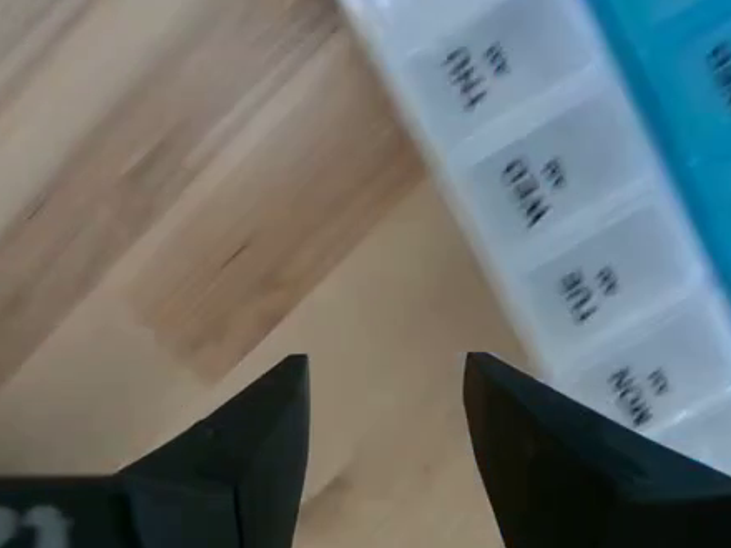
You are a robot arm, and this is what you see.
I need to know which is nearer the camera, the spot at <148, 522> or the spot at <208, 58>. the spot at <148, 522>
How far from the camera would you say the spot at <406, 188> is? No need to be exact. 154 millimetres
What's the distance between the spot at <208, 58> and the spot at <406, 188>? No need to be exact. 65 millimetres
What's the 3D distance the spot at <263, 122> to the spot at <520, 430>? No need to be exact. 108 millimetres
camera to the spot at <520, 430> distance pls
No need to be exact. 80 millimetres
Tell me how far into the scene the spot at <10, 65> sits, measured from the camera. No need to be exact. 143 millimetres
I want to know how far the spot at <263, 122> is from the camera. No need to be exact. 149 millimetres
